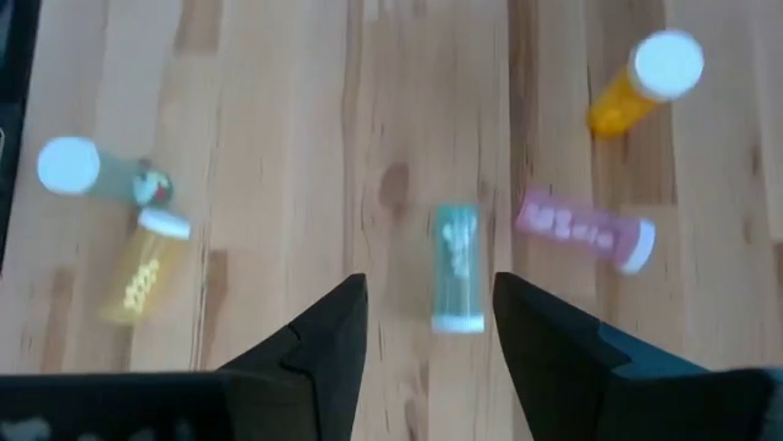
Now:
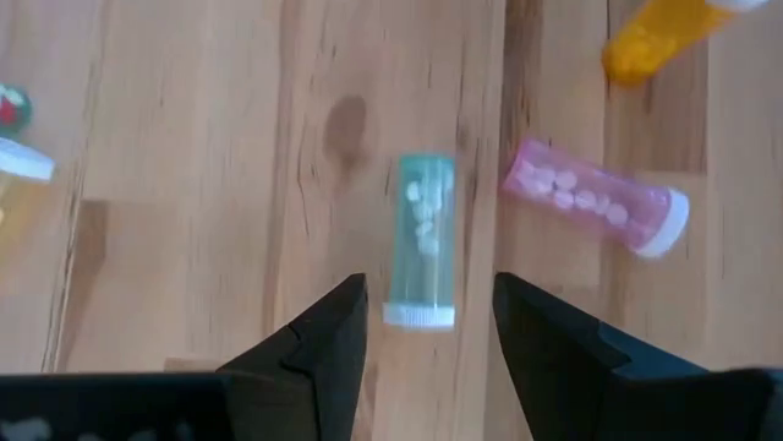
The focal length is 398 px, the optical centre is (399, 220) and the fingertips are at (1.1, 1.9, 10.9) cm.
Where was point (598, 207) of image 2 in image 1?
[589, 236]
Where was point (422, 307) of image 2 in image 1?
[458, 316]
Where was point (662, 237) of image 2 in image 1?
[637, 255]
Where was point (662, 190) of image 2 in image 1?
[636, 221]
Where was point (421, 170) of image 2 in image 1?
[452, 216]
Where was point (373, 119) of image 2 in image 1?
[414, 179]
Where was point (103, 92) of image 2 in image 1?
[220, 172]
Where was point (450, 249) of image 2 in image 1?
[478, 273]
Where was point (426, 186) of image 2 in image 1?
[456, 227]
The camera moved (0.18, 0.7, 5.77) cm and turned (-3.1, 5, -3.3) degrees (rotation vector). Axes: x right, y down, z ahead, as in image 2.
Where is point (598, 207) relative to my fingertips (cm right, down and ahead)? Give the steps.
In image 1: (589, 236)
Lens distortion: small
Corrected for the turn = (589, 236) rotated by (3.1, -5, 3.3) degrees = (547, 224)
Shift in x = 547 - 598 = -51 px
Pixels from centre = 547 - 399 = 148 px
Depth = (focal length × move right - pixels from centre × move ahead) / shift = (398 × 0.18 - 148 × 5.77) / (-51) = (71.64 - 853.96) / (-51) = -782.32 / (-51) = 15.3 cm
Right of the camera = (x - centre x) × depth / focal length = (598 - 399) × 15.3 / 398 = 7.7 cm
Down from the camera = (y - centre y) × depth / focal length = (207 - 220) × 15.3 / 398 = -0.5 cm
Offset = (right, down, depth) - fingertips = (7.7, -0.5, 15.3) - (1.1, 1.9, 10.9) = (6.6, -2.4, 4.4) cm
Between the fingers? no
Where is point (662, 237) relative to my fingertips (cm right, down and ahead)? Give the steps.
In image 1: (637, 255)
Lens distortion: small
Corrected for the turn = (637, 255) rotated by (3.1, -5, 3.3) degrees = (590, 244)
Shift in x = 590 - 662 = -72 px
Pixels from centre = 590 - 399 = 191 px
Depth = (focal length × move right - pixels from centre × move ahead) / shift = (398 × 0.18 - 191 × 5.77) / (-72) = (71.64 - 1102.07) / (-72) = -1030.43 / (-72) = 14.3 cm
Right of the camera ≈ 9.6 cm
Down from the camera ≈ 0.6 cm
Offset = (right, down, depth) - fingertips = (9.6, 0.6, 14.3) - (1.1, 1.9, 10.9) = (8.5, -1.3, 3.4) cm
Between the fingers? no
